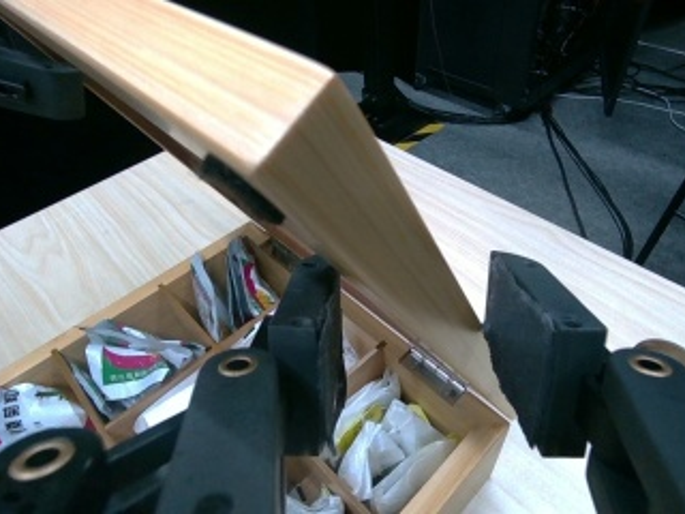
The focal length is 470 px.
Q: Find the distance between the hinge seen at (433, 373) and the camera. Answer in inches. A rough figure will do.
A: 10 inches
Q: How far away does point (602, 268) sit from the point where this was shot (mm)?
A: 387 millimetres
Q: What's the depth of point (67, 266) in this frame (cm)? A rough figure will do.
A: 45 centimetres
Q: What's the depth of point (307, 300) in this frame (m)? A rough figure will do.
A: 0.08 metres
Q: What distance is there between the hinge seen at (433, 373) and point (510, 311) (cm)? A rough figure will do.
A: 18 centimetres
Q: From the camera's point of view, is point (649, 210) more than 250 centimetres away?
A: nope
